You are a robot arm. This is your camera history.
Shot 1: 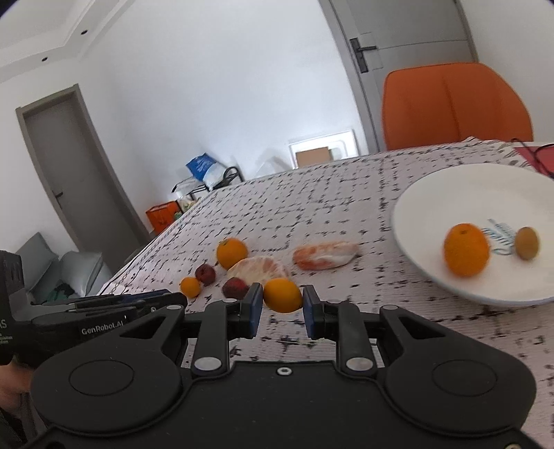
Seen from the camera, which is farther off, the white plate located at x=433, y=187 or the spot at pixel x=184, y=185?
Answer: spot at pixel x=184, y=185
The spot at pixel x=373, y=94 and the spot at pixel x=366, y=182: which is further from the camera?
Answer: spot at pixel x=373, y=94
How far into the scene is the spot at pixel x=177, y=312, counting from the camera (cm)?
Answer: 8.3
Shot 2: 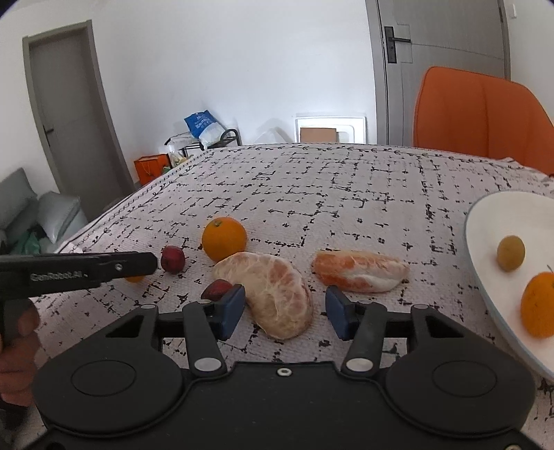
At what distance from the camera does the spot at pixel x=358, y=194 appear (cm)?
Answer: 26.4
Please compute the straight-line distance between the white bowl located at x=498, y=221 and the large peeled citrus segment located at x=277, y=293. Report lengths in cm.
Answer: 18.7
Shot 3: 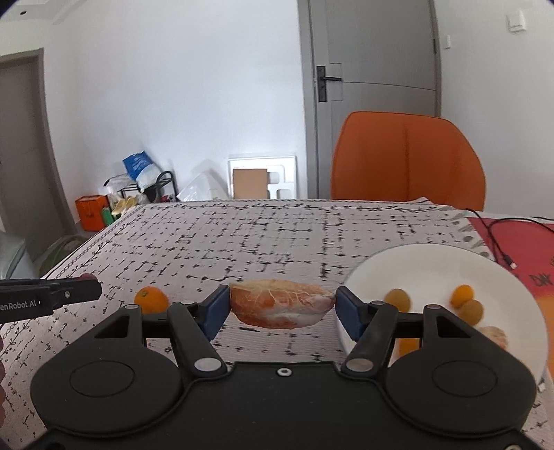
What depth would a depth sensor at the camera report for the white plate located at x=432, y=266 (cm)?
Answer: 24.1
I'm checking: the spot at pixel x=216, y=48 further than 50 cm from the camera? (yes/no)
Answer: yes
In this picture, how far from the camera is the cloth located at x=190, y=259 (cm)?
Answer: 31.9
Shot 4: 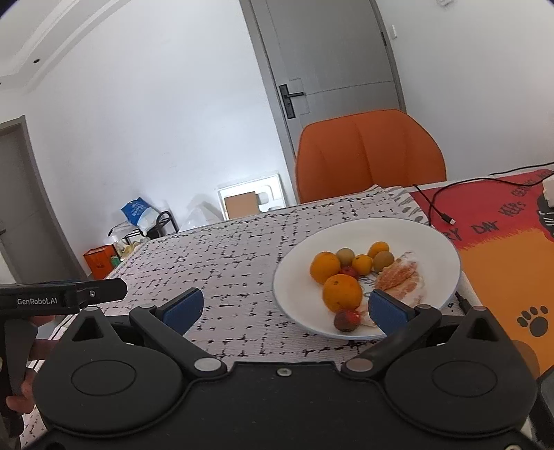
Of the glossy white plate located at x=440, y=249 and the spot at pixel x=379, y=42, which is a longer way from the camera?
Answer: spot at pixel x=379, y=42
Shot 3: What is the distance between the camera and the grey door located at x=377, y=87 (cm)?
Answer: 130.5
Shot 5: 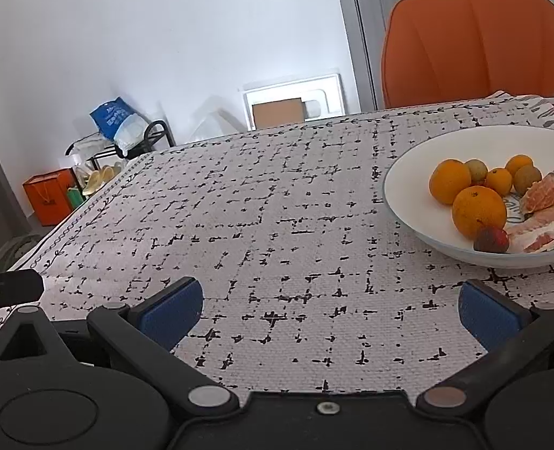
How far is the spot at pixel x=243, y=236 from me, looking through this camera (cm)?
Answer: 37.3
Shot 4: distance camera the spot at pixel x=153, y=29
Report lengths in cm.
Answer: 128.8
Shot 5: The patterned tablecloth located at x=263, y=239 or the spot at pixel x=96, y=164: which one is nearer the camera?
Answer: patterned tablecloth located at x=263, y=239
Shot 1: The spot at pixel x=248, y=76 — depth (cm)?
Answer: 153.4
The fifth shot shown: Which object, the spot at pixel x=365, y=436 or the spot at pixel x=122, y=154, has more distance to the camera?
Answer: spot at pixel x=122, y=154
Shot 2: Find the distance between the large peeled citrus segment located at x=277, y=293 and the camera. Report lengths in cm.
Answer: 15.8
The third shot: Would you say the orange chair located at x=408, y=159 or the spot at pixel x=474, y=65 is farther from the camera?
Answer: spot at pixel x=474, y=65
